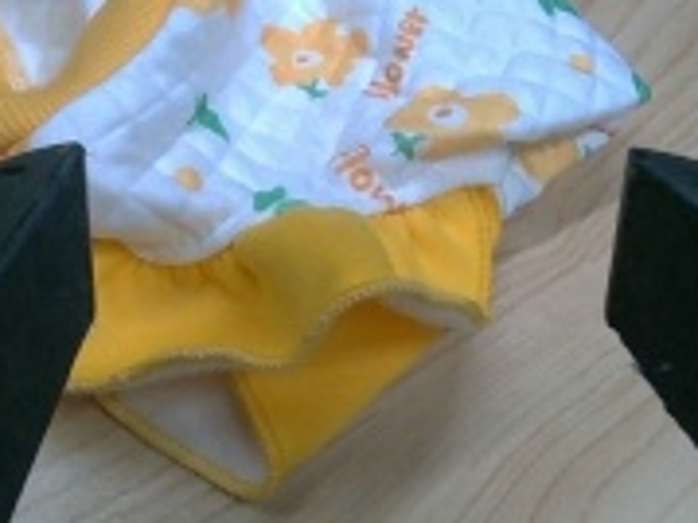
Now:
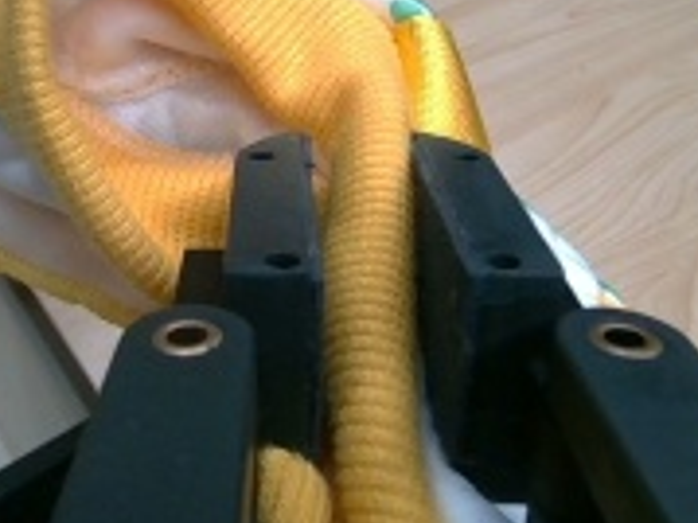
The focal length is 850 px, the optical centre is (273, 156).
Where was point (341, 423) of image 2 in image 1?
moved
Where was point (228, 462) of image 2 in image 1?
on the gripper
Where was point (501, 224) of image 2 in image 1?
on the gripper
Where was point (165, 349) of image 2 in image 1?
on the gripper
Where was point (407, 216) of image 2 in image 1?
moved
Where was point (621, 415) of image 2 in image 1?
on the gripper
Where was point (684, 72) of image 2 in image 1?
out of view
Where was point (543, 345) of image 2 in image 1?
on the gripper
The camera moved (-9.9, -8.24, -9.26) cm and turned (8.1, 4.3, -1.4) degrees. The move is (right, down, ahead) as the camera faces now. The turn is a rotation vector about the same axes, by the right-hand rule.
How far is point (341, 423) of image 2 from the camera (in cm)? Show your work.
In image 1: it moved, so can't triangulate
Depth by eye ≈ 8.1 cm
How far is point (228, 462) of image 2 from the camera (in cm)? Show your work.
In image 1: it moves with the camera, so can't triangulate
Depth by eye ≈ 5.7 cm
